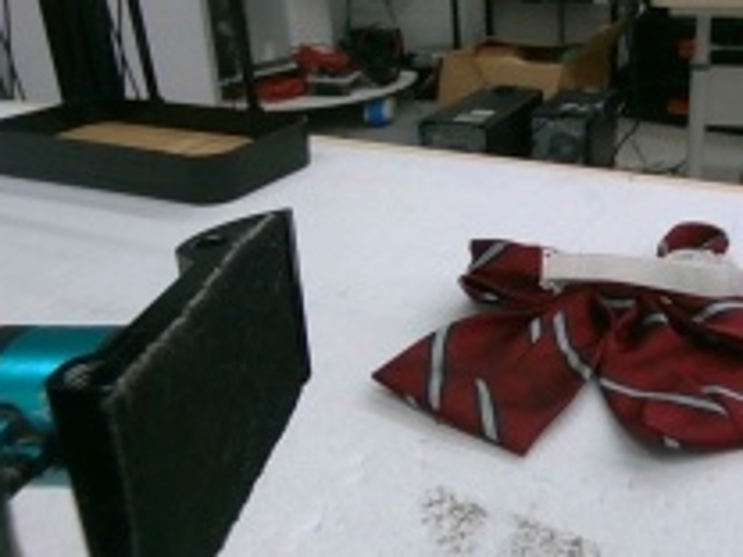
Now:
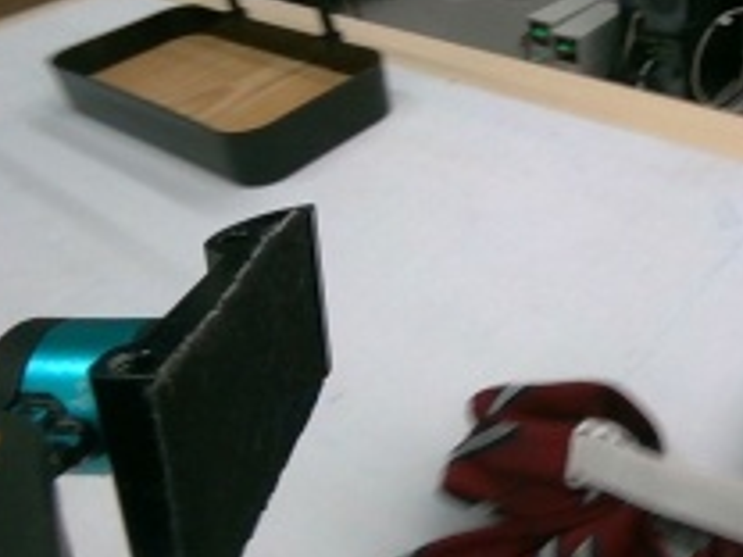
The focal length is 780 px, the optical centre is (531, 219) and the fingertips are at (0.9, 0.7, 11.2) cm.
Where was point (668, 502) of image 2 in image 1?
[608, 276]
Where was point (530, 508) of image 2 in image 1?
[521, 297]
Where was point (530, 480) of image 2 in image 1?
[519, 281]
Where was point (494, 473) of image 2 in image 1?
[495, 276]
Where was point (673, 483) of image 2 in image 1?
[610, 266]
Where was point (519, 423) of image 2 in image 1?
[506, 248]
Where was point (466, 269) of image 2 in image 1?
[416, 230]
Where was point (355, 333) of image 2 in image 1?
[345, 265]
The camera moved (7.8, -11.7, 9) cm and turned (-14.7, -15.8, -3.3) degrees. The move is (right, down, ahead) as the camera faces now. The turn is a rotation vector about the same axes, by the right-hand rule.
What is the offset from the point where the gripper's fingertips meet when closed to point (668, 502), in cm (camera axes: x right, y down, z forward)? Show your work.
In image 1: (608, 276)
Lens distortion: small
Corrected for the turn = (608, 276) rotated by (14.7, 15.8, 3.3) degrees = (843, 81)
Disparity in y = 81 - 502 = -421 px
Pixels from centre = 81 - 219 = -138 px
Depth = (focal length * move down - pixels from centre * move ahead) / disparity = (780 * (-11.7) - (-138) * 9) / (-421) = (-9126 - (-1242)) / (-421) = -7884 / (-421) = 18.7 cm
Right of the camera = (x - centre x) * depth / focal length = (668 - 531) * 18.7 / 780 = 3.3 cm
Down from the camera = (y - centre y) * depth / focal length = (502 - 219) * 18.7 / 780 = 6.8 cm
From the fingertips = (right, down, depth) - fingertips = (3.3, 6.8, 18.7) - (0.9, 0.7, 11.2) = (2.4, 6.1, 7.5) cm
Is that point where the fingertips would close? no
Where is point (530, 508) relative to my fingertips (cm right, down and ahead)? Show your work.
In image 1: (521, 297)
Lens distortion: small
Corrected for the turn = (521, 297) rotated by (14.7, 15.8, 3.3) degrees = (744, 99)
Disparity in y = 99 - 508 = -409 px
Pixels from centre = 99 - 219 = -120 px
Depth = (focal length * move down - pixels from centre * move ahead) / disparity = (780 * (-11.7) - (-120) * 9) / (-409) = (-9126 - (-1080)) / (-409) = -8046 / (-409) = 19.7 cm
Right of the camera = (x - centre x) * depth / focal length = (530 - 531) * 19.7 / 780 = 0.0 cm
Down from the camera = (y - centre y) * depth / focal length = (508 - 219) * 19.7 / 780 = 7.3 cm
From the fingertips = (right, down, depth) - fingertips = (0.0, 7.3, 19.7) - (0.9, 0.7, 11.2) = (-0.9, 6.6, 8.5) cm
Is that point where the fingertips would close? no
